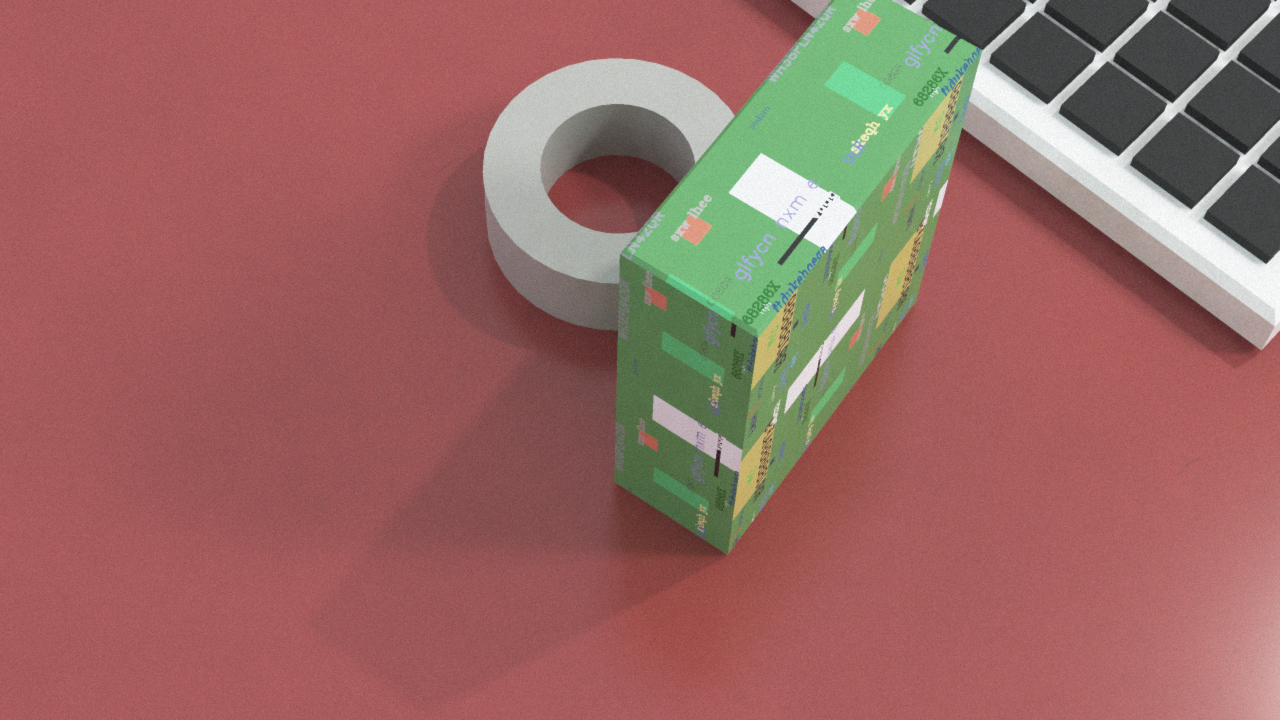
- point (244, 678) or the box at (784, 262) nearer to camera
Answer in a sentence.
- It's the box at (784, 262).
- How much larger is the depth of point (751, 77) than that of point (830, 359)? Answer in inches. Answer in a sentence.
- Point (751, 77) is farther by 2.9 inches.
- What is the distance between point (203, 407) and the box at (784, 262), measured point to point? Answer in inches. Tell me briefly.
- About 5.6 inches apart.
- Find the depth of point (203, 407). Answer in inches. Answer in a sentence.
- It's roughly 17.2 inches from the lens.
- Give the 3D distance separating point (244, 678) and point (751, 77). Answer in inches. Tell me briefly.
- Best guess: 6.8 inches.
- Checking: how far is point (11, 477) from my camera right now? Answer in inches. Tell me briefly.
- Somewhere near 16.9 inches.
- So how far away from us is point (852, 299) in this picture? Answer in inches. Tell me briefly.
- Around 15.5 inches.
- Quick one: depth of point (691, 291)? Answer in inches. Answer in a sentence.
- It's 13.8 inches away.
